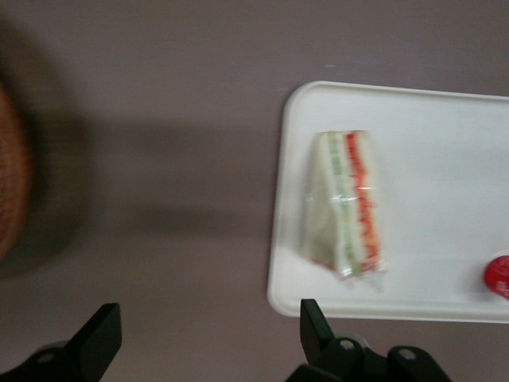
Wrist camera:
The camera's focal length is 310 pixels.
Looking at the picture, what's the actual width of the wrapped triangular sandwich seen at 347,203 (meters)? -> I'd estimate 0.08 m.
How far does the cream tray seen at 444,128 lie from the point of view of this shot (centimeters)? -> 33 cm.
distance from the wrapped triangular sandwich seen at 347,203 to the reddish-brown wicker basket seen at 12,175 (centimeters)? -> 30 cm or so.
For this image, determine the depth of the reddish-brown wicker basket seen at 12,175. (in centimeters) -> It's 27 cm away.
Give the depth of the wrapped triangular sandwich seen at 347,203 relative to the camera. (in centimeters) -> Looks like 30 cm.
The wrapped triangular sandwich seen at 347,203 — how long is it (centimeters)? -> I make the wrapped triangular sandwich seen at 347,203 about 15 cm.
